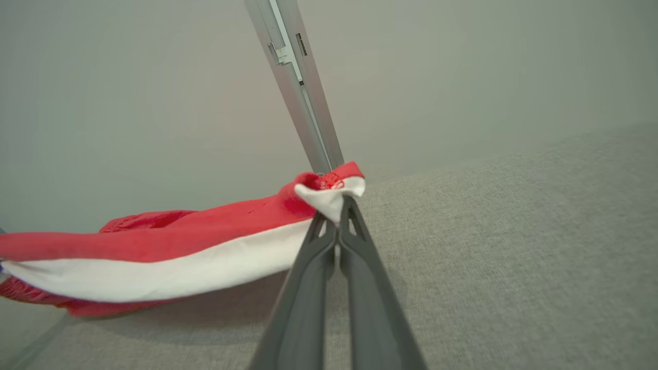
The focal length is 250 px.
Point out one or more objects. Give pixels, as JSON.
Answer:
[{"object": "garment", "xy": [180, 241]}]

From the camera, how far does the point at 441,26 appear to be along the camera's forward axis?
0.410 metres

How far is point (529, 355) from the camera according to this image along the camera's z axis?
112mm

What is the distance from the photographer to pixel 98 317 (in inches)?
8.25

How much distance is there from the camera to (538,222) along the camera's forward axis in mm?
169

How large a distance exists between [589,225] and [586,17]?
46.0 centimetres

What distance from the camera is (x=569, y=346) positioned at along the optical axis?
11.0 cm

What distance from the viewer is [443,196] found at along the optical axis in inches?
8.68

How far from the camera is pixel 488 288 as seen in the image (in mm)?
143

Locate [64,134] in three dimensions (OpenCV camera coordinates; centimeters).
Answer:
(-58.0, -10.7, 52.8)

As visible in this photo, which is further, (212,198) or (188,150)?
(212,198)

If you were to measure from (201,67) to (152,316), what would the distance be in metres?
0.415

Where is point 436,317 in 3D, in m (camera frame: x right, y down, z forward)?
(0.059, 0.074, 0.137)

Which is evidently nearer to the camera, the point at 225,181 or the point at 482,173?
the point at 482,173

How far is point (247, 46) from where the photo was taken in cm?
43.1

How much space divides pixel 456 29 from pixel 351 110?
218 millimetres

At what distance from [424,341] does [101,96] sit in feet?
2.170

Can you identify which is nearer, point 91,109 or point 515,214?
point 515,214
